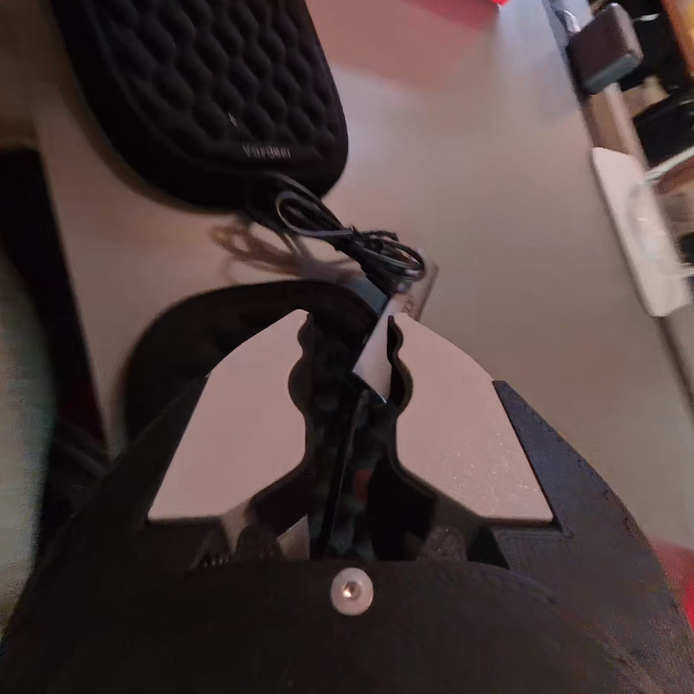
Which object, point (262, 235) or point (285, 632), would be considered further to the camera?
point (262, 235)

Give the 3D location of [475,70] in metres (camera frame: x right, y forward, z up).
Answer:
(0.121, 0.336, 0.260)

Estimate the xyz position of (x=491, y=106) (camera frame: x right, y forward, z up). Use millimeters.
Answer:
(135, 336, 225)

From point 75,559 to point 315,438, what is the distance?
0.103 metres

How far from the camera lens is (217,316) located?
0.480 ft

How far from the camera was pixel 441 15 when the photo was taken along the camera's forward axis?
1.053 feet

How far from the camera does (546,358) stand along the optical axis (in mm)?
297

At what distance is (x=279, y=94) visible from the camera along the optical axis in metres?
0.181

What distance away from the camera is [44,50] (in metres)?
0.147

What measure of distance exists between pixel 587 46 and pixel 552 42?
0.048 meters

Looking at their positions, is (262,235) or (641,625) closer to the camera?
(641,625)

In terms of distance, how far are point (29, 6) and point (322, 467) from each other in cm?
22.3

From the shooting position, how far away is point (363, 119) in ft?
0.787

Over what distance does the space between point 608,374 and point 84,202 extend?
0.416m

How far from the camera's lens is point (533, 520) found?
63mm

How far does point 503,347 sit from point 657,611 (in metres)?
0.232

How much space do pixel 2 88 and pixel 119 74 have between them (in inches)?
1.69

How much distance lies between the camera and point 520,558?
0.058m

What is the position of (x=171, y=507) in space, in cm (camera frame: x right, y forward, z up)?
(-3.1, 6.5, -2.8)

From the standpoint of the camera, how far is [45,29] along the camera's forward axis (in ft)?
0.487

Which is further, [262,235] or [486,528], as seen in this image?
[262,235]
